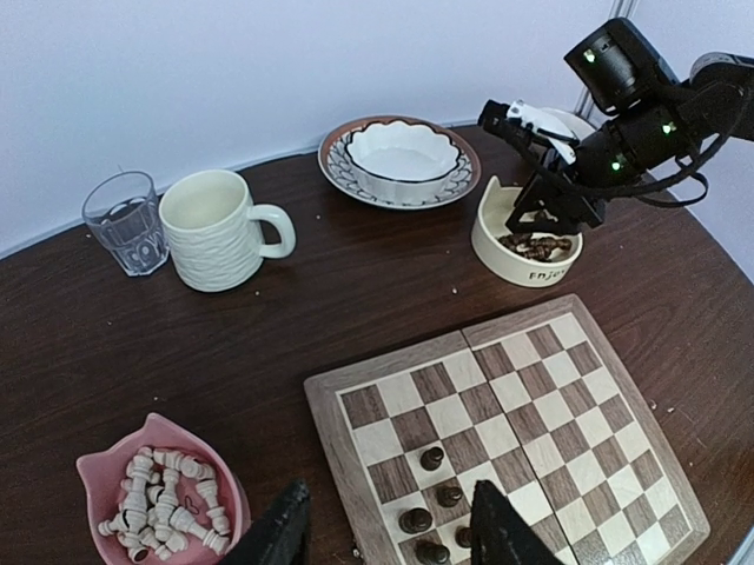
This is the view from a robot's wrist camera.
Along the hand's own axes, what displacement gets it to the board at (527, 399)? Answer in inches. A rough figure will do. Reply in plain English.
Go 5 inches to the right, 5 inches down and 7 inches forward.
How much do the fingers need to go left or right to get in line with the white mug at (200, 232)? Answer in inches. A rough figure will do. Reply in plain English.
Approximately 7 inches to the left.
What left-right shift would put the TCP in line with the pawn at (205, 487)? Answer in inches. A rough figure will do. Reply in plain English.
It comes to 5 inches to the left.
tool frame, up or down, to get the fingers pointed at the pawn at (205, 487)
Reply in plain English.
For pointing at the pawn at (205, 487), the required vertical shift in the tool frame is down.
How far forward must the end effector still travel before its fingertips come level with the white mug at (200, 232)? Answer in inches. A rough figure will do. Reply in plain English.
About 10 inches, forward only.
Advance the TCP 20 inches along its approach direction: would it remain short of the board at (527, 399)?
no
